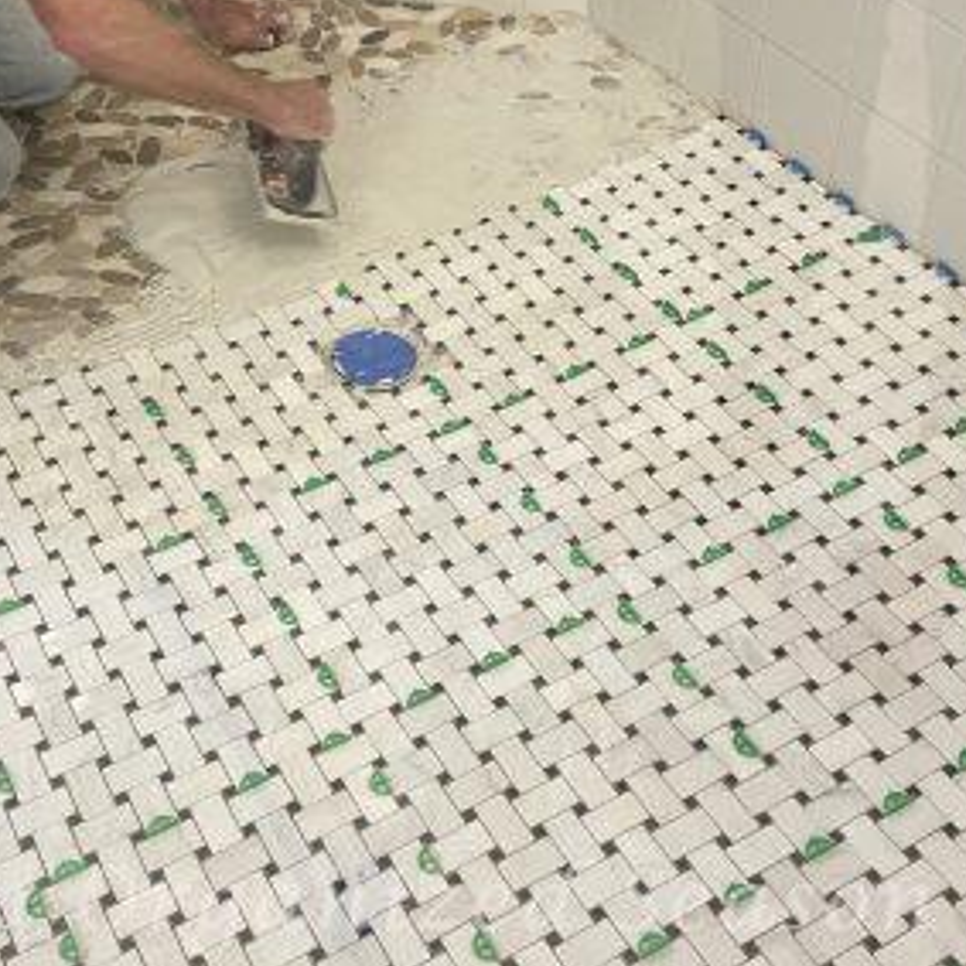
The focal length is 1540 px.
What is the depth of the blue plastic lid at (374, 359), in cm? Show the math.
Edges: (330, 359), (418, 359)
Actual size ≈ 10.8 cm
Size in the image = 418 - 330 = 88 px
Distance from the camera = focal length * actual size / size in the image = 1540 * 10.8 / 88 = 189.0 cm
